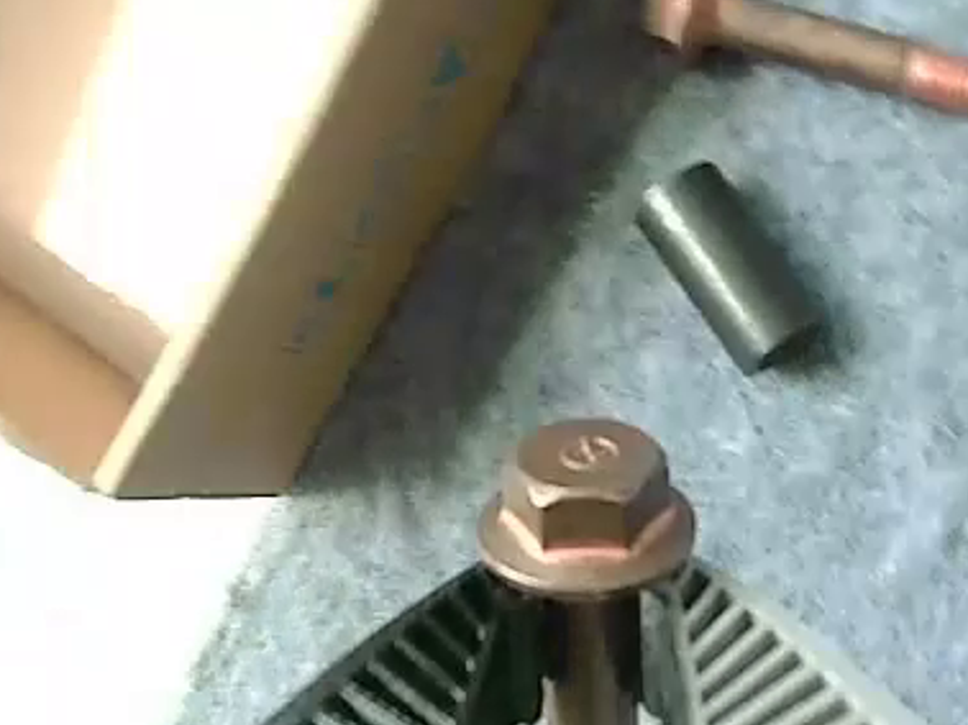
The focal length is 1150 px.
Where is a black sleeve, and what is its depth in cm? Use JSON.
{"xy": [731, 265], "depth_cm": 19.9}
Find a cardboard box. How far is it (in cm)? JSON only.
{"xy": [390, 175], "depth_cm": 20.7}
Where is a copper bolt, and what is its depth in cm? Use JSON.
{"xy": [587, 518], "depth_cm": 11.0}
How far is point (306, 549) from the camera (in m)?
0.234
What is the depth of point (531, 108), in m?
0.226
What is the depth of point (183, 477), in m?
0.203
